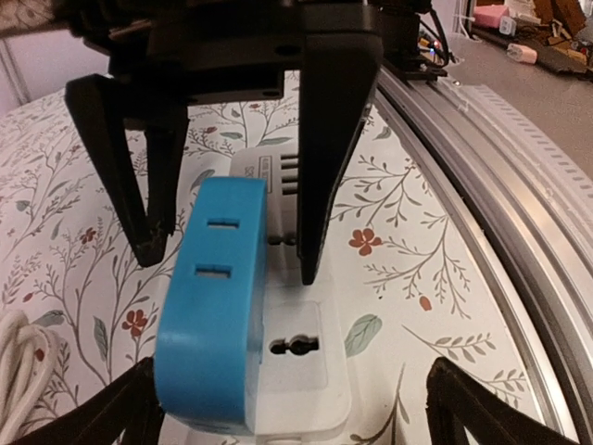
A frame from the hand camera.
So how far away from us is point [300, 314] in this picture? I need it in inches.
It's 4.4 in away.
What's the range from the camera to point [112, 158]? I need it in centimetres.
I'd say 9.8 cm.
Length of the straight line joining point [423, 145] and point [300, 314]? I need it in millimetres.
roughly 221 mm
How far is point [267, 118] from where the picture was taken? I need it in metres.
It's roughly 0.282 m from the lens.
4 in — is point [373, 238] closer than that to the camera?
no
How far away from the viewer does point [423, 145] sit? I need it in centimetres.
26.9 cm.
